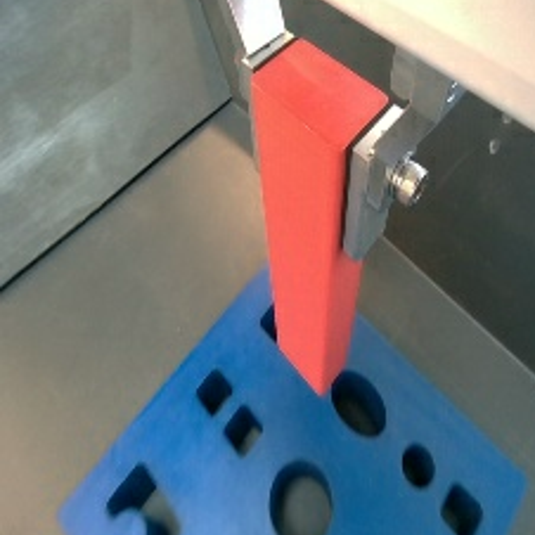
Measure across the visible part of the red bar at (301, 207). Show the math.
Real span: about 13.8 cm
Edges: (280, 347), (325, 55)
Apparent span = sqrt((325 - 280)^2 + (347 - 55)^2) = 295 px
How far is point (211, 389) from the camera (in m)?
0.300
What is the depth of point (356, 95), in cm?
11.2
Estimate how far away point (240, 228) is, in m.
0.409
